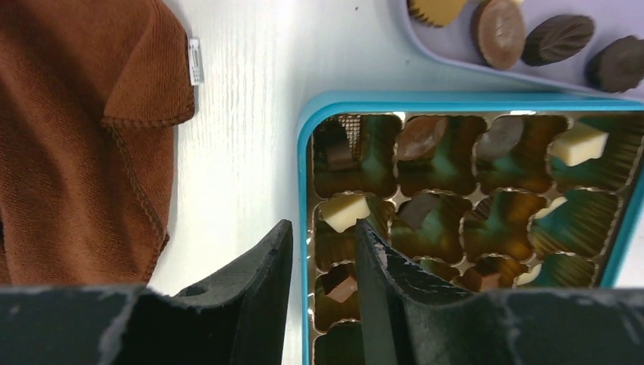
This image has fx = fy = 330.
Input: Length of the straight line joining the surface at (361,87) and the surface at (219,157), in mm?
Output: Roughly 95 millimetres
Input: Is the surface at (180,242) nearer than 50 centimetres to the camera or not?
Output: Yes
